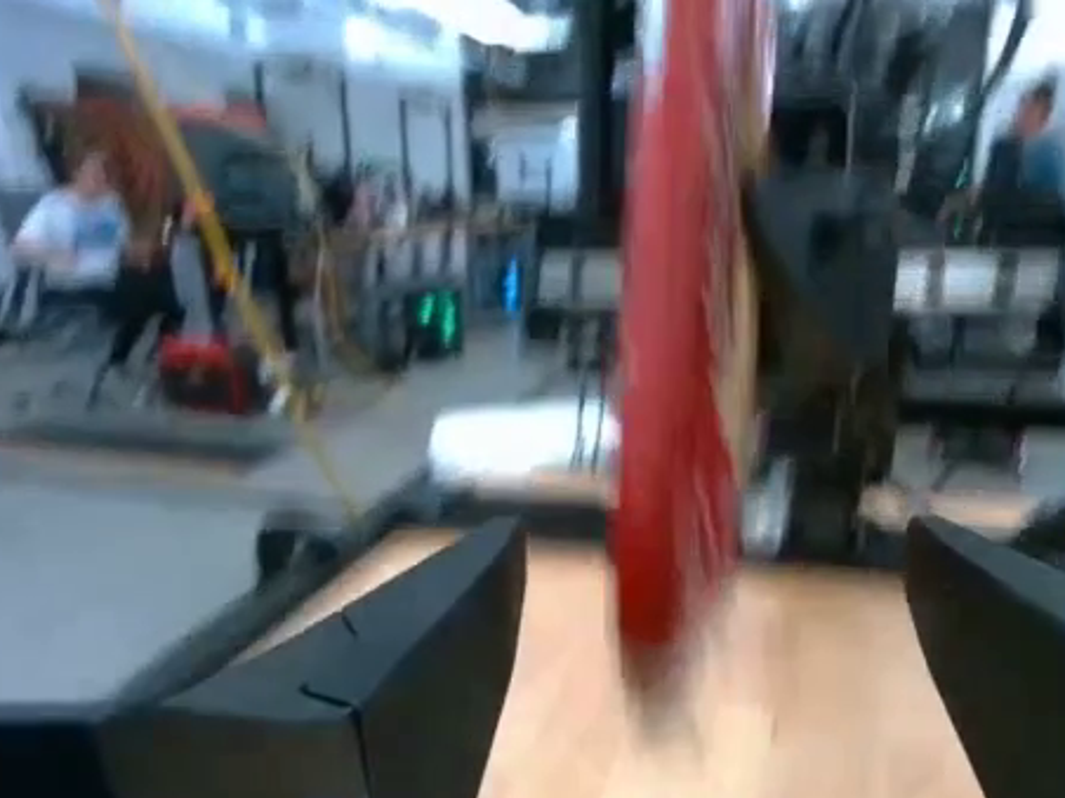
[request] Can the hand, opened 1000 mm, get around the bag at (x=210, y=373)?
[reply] yes
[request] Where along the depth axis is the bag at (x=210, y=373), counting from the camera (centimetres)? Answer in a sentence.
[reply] The camera sees the bag at (x=210, y=373) at a depth of 383.9 cm.
